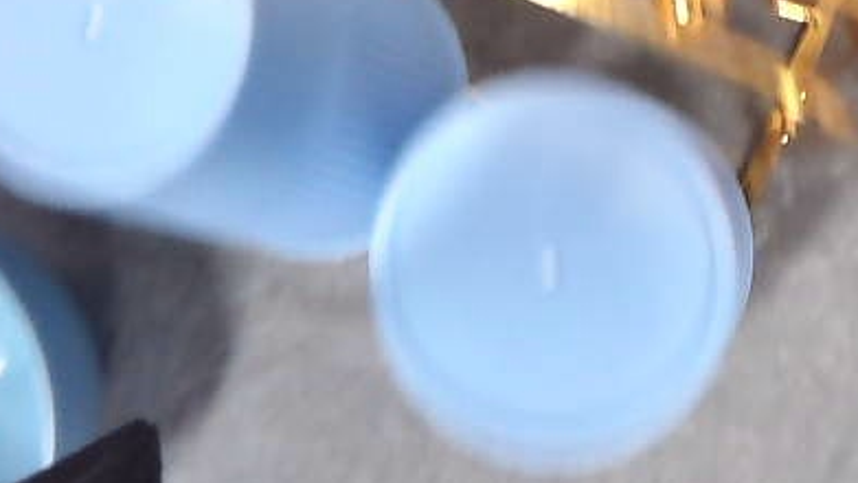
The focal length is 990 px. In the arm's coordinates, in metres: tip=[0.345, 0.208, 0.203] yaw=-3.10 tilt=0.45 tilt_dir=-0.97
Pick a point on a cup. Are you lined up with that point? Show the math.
Cup: pixel (562, 238)
Spot straight below the gripper: (573, 409)
Offset right in the image: about -0.002 m
Offset up in the image: about 0.026 m
Image right, in the arm's axes = (cos(yaw), sin(yaw)) = (cos(-3.10), sin(-3.10)) = (-0.999, -0.042)
Image up, in the arm's axes = (-sin(yaw), cos(yaw)) = (0.042, -0.999)
Move = offset right * image right + offset up * image up = -0.002 * (-0.999, -0.042) + 0.026 * (0.042, -0.999) = (0.003, -0.026) m
New position = tip + move = (0.345, 0.208) + (0.003, -0.026) = (0.348, 0.182) m
Distance to move = sqrt(0.003^2 + (-0.026)^2) = 0.026 m
Lined up (within 0.02 m)? 0.026 >= 0.02, so no
